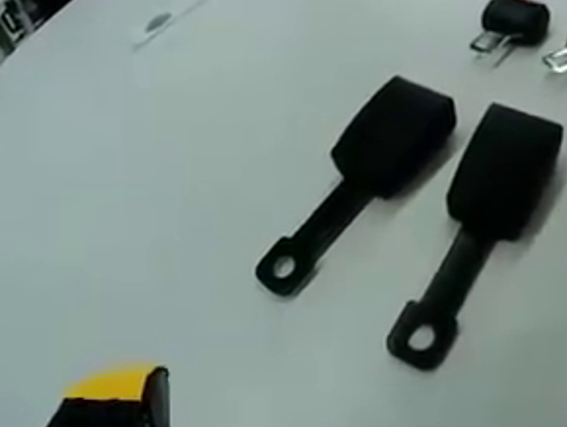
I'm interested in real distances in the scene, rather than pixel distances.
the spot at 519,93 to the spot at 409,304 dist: 17.4 cm
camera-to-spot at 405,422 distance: 17.3 cm
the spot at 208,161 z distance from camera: 30.6 cm
